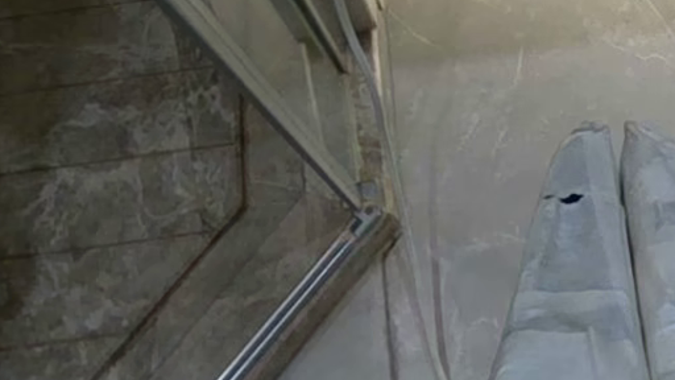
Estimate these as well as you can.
What is the distance between the camera and the point at 317,352?
[A] 19 inches [B] 30 inches

[B] 30 inches

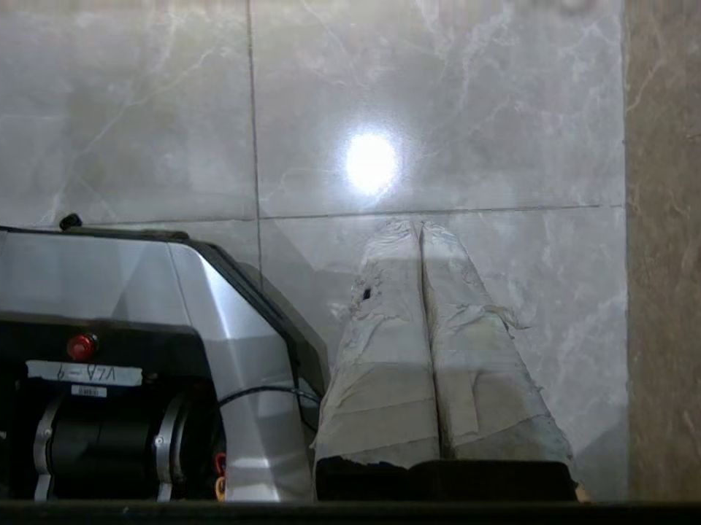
What is the distance between the camera and the point at 328,201?
[A] 75 inches [B] 29 inches [C] 47 inches

[B] 29 inches

